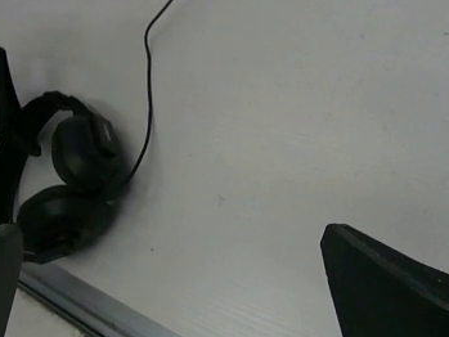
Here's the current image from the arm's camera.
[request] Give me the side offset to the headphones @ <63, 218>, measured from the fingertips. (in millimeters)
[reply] 97 millimeters left.
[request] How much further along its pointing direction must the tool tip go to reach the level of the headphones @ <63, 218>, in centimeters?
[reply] 17.6 centimeters.
